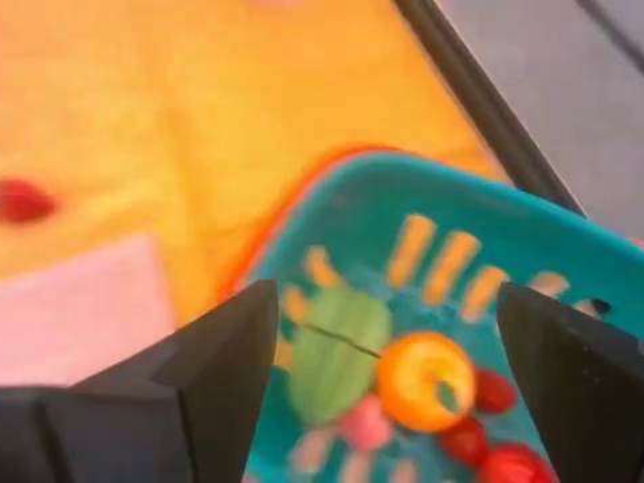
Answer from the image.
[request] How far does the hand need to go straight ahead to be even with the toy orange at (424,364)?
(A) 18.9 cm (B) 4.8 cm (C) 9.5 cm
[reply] (C) 9.5 cm
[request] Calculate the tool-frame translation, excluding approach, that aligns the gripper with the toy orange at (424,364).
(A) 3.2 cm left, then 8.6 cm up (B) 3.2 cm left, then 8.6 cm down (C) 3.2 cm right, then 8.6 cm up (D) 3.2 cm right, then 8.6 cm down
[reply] (D) 3.2 cm right, then 8.6 cm down
